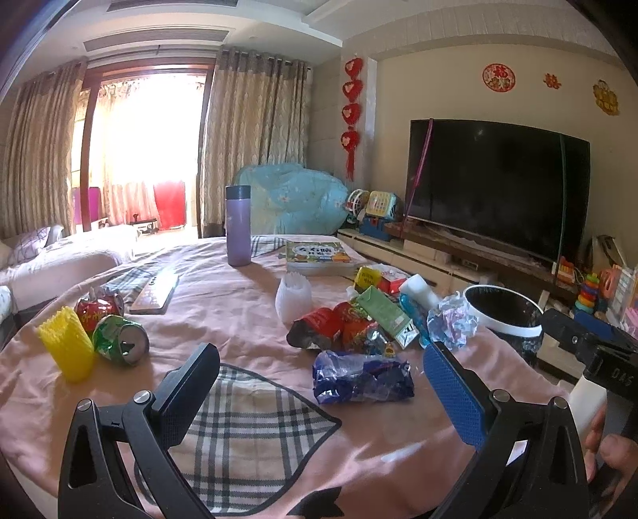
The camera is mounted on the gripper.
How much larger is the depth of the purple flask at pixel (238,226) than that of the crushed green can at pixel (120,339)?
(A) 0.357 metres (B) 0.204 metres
(A) 0.357 metres
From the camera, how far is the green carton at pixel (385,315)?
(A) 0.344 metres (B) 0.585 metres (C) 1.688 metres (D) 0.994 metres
(A) 0.344 metres
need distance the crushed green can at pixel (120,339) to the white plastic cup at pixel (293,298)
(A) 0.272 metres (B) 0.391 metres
(A) 0.272 metres
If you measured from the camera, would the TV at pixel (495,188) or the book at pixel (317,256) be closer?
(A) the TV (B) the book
(B) the book
